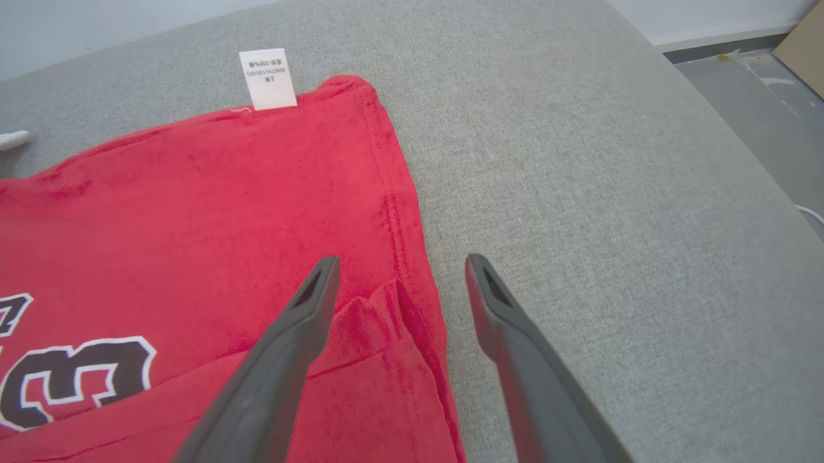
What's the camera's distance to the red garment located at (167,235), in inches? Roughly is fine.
7
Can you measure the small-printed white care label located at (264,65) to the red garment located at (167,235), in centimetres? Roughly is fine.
12
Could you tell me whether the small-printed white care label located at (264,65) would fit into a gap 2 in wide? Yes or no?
Yes.
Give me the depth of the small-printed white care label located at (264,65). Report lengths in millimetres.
186
